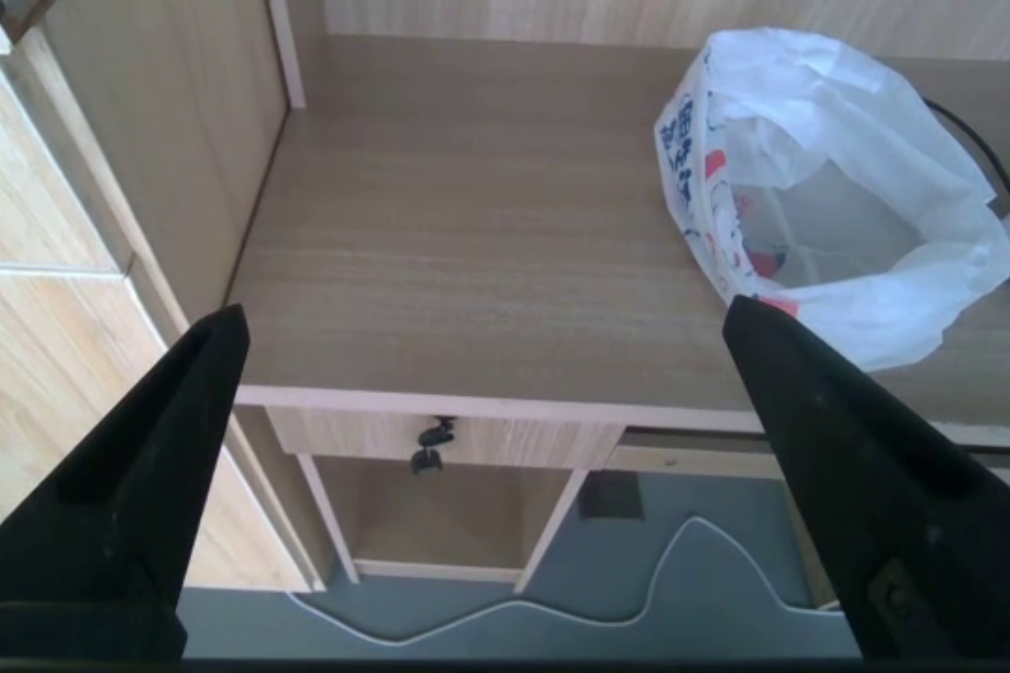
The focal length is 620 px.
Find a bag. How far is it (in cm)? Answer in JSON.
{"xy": [831, 187], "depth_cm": 56.5}
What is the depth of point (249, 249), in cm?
52.3
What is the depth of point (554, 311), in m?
0.49
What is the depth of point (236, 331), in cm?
12.3
